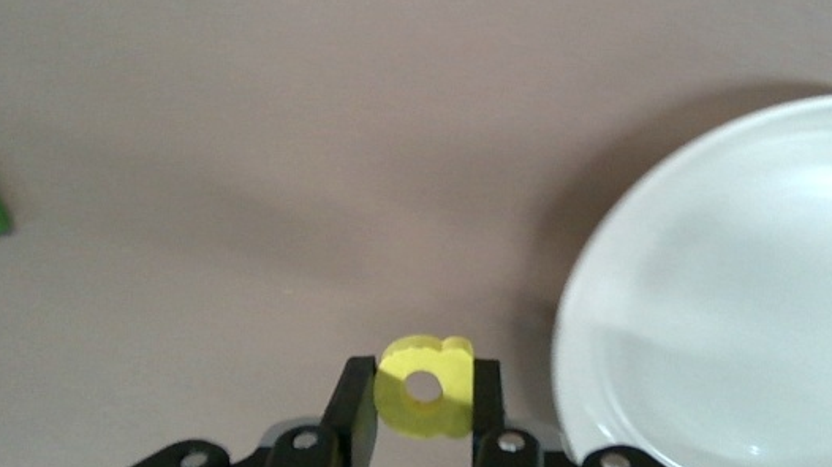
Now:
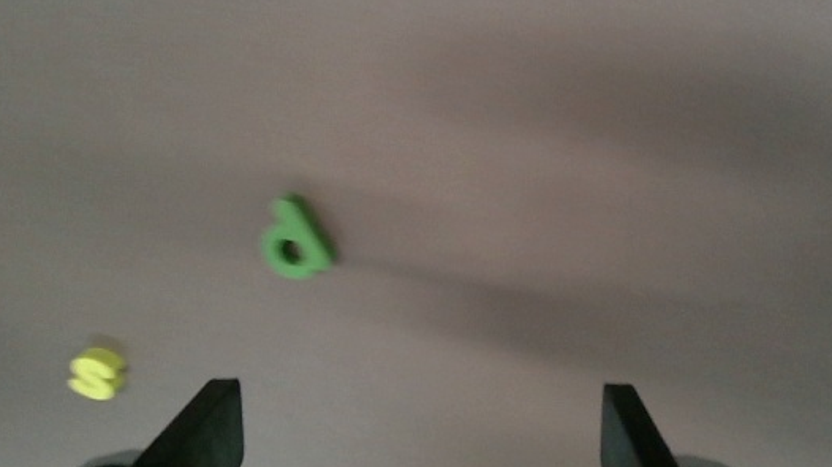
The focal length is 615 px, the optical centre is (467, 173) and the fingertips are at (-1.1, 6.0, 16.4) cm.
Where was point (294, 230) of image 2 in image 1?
out of view
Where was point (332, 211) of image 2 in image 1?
[6, 179]
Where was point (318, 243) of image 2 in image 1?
out of view
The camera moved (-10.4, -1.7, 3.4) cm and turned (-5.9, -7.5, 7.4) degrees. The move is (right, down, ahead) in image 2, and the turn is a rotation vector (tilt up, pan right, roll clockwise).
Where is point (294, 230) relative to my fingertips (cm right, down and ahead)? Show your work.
Match in image 1: out of view, so can't triangulate
Depth ≈ 23.6 cm
Right of the camera = (x - centre x) × depth / focal length = (294 - 467) × 23.6 / 615 = -6.6 cm
Down from the camera = (y - centre y) × depth / focal length = (230 - 173) × 23.6 / 615 = 2.2 cm
From the fingertips = (right, down, depth) - fingertips = (-6.6, 2.2, 23.6) - (-1.1, 6.0, 16.4) = (-5.5, -3.8, 7.2) cm
Would the fingertips close on that exact spot? no
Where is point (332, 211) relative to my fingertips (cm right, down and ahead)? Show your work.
Match in image 1: (6, 179)
Lens distortion: small
Without the rotation = (6, 179) rotated by (5.9, 7.5, -7.4) degrees = (121, 167)
Parallax in x = 121 - 332 = -211 px
Pixels from centre = 121 - 467 = -346 px
Depth = (focal length × move right - pixels from centre × move ahead) / parallax = (615 × (-10.4) - (-346) × 3.4) / (-211) = (-6396 - (-1176.4)) / (-211) = -5219.6 / (-211) = 24.7 cm
Right of the camera = (x - centre x) × depth / focal length = (332 - 467) × 24.7 / 615 = -5.4 cm
Down from the camera = (y - centre y) × depth / focal length = (211 - 173) × 24.7 / 615 = 1.5 cm
From the fingertips = (right, down, depth) - fingertips = (-5.4, 1.5, 24.7) - (-1.1, 6.0, 16.4) = (-4.3, -4.5, 8.3) cm
Would the fingertips close on that exact spot? no
